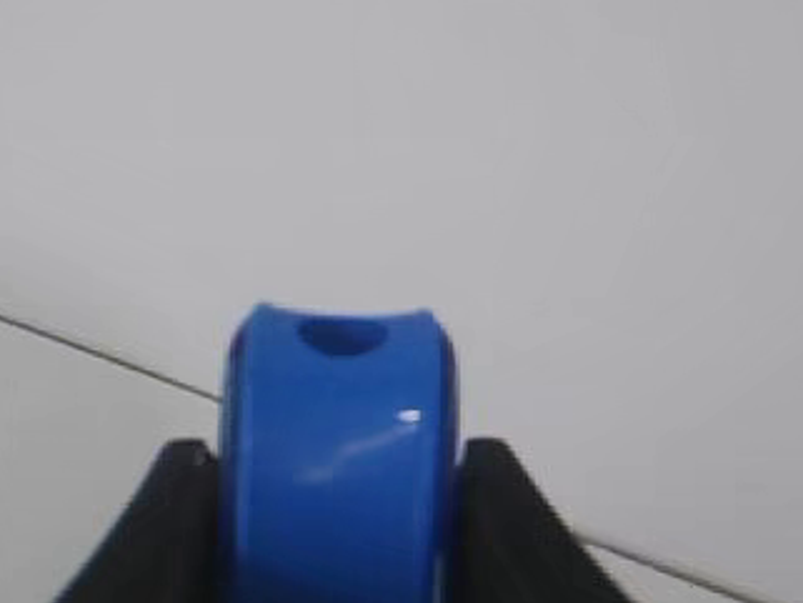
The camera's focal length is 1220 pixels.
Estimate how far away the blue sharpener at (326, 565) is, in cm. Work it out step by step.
Actual span ~ 1.9 cm
Opposite edges: (220, 560), (445, 571)
Apparent span = sqrt((445 - 220)**2 + (571 - 560)**2) = 225 px
Depth = focal length * actual span / apparent span = 1220 * 1.9 / 225 = 10.3 cm
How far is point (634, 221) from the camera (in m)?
0.39
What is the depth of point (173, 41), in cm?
46.2
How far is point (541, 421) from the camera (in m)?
0.33
